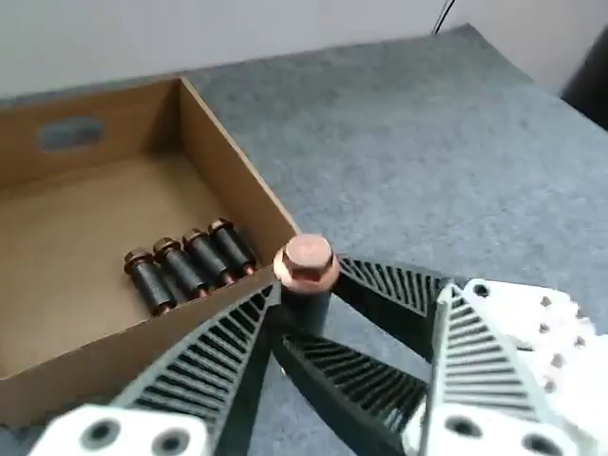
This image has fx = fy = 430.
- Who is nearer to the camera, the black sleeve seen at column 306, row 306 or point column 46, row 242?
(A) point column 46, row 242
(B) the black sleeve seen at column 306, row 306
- (B) the black sleeve seen at column 306, row 306
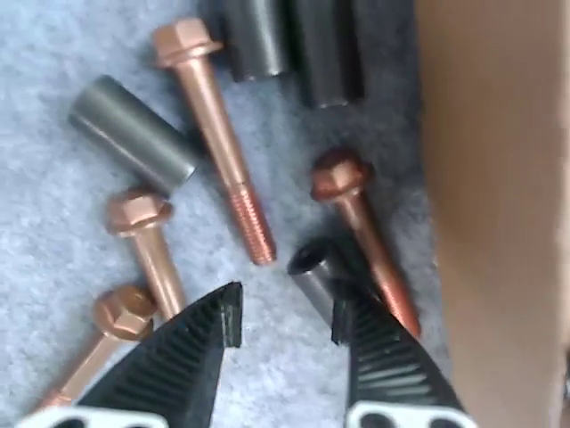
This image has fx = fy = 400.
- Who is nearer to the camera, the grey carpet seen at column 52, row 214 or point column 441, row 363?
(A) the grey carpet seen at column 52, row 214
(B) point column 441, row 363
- (A) the grey carpet seen at column 52, row 214
